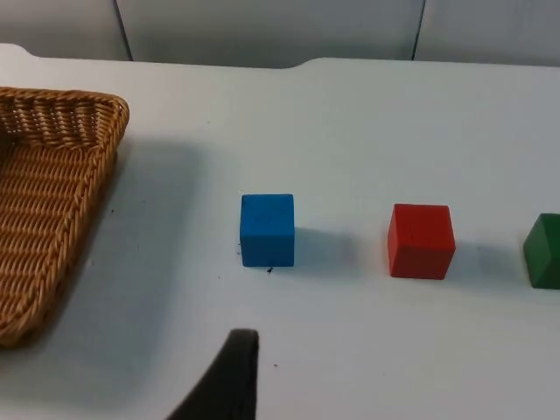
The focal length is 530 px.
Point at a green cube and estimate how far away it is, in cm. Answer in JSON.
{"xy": [543, 251], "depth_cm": 46.5}
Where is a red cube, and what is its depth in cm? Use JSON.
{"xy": [421, 241], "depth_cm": 46.2}
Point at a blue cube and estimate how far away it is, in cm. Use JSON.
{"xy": [267, 229], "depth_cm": 46.9}
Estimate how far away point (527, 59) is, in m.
0.719
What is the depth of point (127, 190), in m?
0.572
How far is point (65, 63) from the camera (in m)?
0.714
